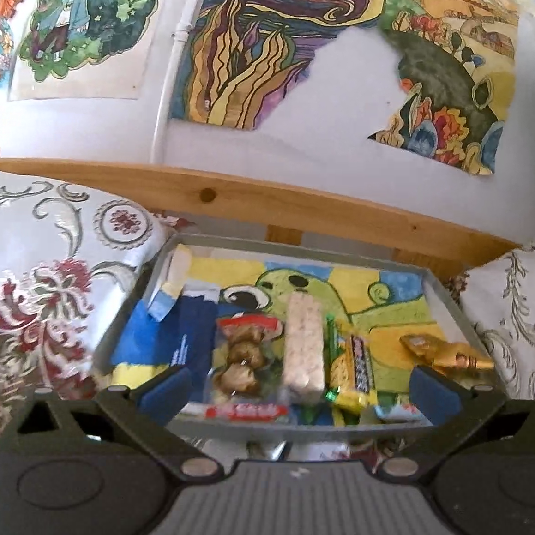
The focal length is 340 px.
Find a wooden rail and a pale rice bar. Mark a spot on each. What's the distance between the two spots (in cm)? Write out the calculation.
Wooden rail: pixel (298, 204), depth ≈ 43.3 cm
Pale rice bar: pixel (303, 347), depth ≈ 29.7 cm
Gap across the image ≈ 15.9 cm
Depth gap = 43.3 − 29.7 = 13.6 cm
Total distance = √(gap across the image² + depth gap²) = √(15.9² + 13.6²) = 20.9 cm
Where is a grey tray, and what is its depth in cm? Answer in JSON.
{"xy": [449, 301], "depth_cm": 41.7}
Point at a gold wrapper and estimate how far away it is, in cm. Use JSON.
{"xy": [441, 354], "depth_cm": 30.9}
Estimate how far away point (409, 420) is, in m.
0.246
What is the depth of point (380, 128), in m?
0.467
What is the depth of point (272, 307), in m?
0.379
